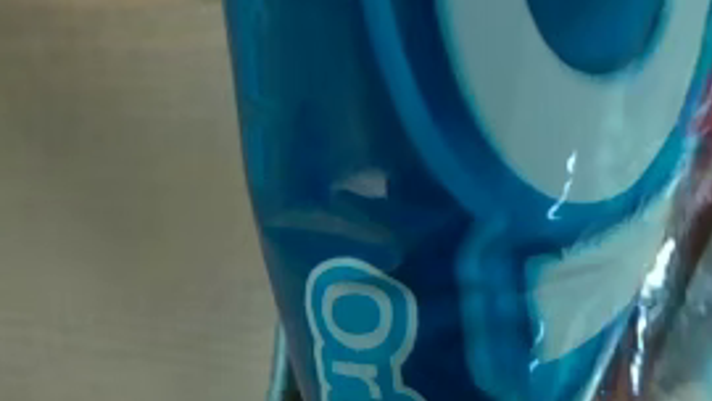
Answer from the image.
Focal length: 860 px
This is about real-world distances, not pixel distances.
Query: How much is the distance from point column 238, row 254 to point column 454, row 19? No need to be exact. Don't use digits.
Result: one hundred seventy-seven millimetres
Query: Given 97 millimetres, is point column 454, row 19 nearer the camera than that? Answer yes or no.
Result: yes
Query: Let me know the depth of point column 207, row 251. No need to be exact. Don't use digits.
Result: two hundred twenty-seven millimetres
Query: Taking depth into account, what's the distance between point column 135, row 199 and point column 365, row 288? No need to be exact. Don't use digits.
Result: one hundred seventy-seven millimetres
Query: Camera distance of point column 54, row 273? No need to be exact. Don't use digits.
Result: two hundred forty-three millimetres
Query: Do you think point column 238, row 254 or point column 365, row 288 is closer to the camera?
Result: point column 365, row 288
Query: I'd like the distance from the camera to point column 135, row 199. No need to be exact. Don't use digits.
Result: two hundred twenty-seven millimetres
